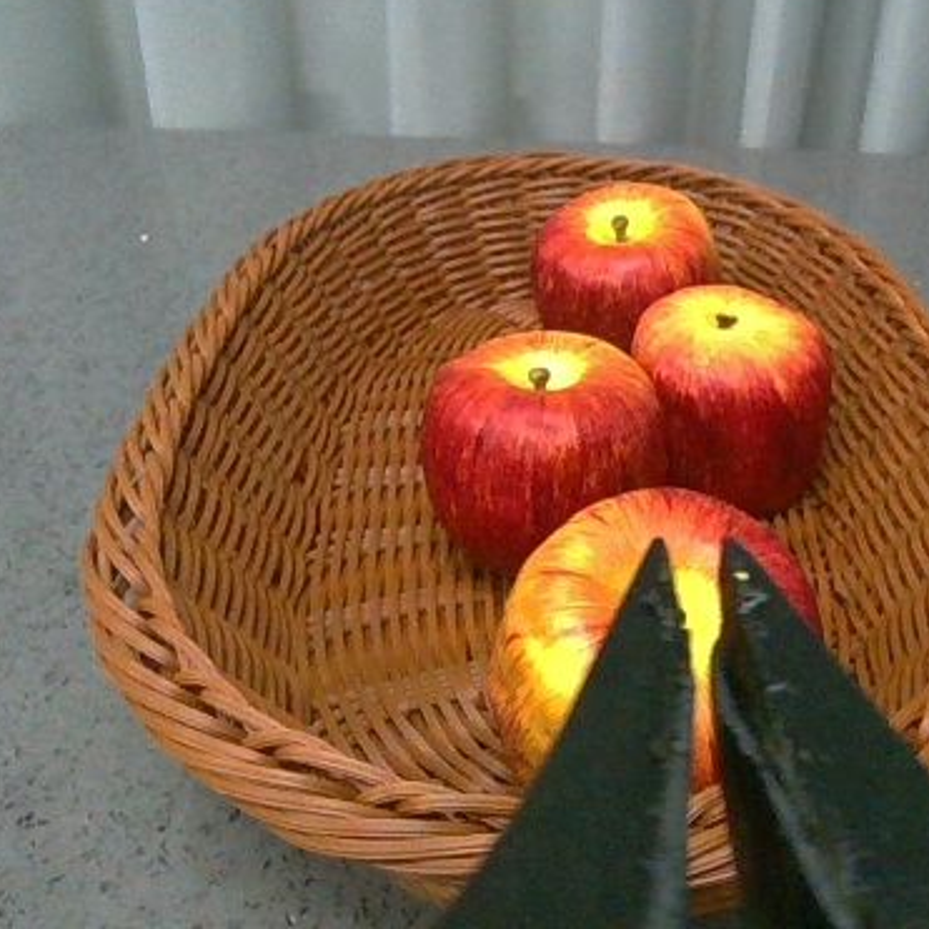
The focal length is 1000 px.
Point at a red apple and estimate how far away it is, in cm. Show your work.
Location: (544, 421)
Endpoints: (431, 498), (639, 369)
Apparent span = sqrt((639 - 431)**2 + (498 - 369)**2) = 245 px
Actual span ~ 6.9 cm
Depth = focal length * actual span / apparent span = 1000 * 6.9 / 245 = 28.2 cm
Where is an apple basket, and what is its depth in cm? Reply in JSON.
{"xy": [294, 629], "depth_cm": 27.3}
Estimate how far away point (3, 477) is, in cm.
35.1
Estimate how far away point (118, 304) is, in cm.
46.1
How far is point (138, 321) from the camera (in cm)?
44.8
